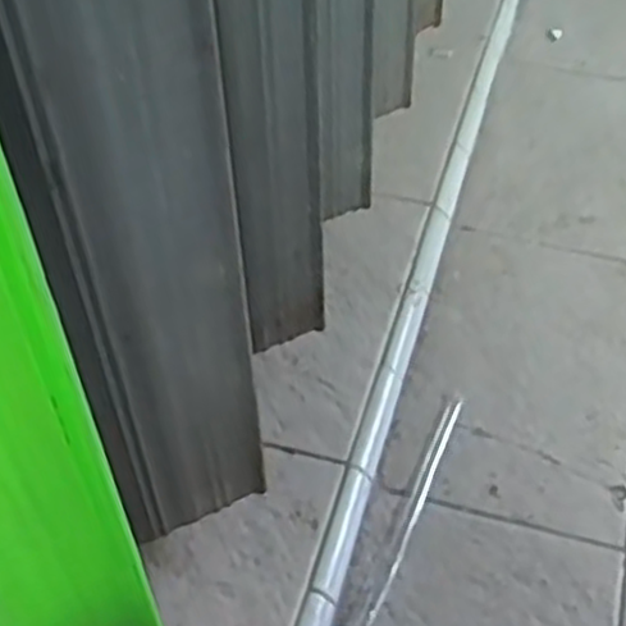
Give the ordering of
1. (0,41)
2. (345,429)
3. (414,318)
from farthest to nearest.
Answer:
(414,318), (345,429), (0,41)

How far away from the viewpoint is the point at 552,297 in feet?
2.62

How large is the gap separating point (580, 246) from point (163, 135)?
1.769ft

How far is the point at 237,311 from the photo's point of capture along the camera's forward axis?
481 millimetres

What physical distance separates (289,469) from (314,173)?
211 mm

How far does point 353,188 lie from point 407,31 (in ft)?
0.54

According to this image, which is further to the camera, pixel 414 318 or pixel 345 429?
pixel 414 318

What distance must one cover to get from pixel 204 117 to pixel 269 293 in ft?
0.86

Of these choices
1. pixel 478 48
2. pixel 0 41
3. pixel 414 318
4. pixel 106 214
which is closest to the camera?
pixel 0 41

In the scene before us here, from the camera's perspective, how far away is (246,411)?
53.9 cm

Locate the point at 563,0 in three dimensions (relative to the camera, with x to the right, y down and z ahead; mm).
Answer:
(289, -360, 1082)

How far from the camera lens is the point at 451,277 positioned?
815 millimetres

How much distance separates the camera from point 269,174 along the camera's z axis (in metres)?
0.58

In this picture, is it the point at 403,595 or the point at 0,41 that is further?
the point at 403,595

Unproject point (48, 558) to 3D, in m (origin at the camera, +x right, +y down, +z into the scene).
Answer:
(-0.103, 0.096, 0.364)

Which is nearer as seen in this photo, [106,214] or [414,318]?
[106,214]

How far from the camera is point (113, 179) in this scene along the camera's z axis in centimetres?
39.6

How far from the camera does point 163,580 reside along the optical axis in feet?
2.00

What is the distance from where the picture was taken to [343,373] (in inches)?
28.46

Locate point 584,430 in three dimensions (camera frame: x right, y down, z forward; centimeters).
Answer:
(20.8, 9.0, 70.9)

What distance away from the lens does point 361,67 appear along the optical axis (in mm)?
688

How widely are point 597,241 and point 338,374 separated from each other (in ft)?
0.96

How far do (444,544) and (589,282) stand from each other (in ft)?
0.95
